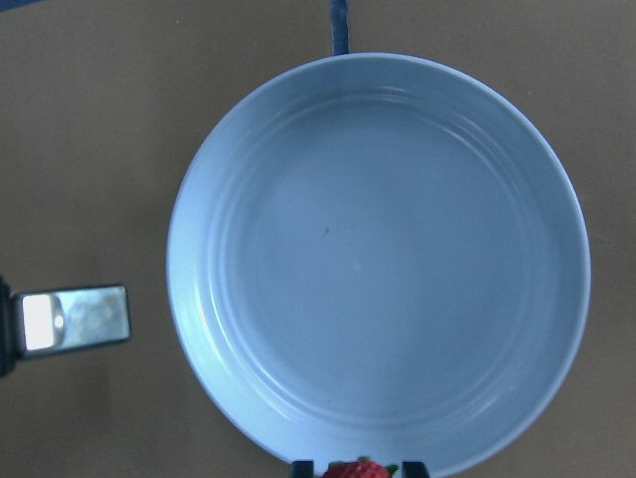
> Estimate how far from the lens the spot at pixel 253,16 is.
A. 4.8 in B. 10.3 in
B.
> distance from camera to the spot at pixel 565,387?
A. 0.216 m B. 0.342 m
A.
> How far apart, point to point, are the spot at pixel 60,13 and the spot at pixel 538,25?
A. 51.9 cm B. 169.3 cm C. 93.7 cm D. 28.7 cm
D.
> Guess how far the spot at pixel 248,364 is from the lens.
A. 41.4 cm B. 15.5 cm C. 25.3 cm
C.
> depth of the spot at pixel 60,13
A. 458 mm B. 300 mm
B.
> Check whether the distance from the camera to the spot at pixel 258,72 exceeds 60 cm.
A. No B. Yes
A.
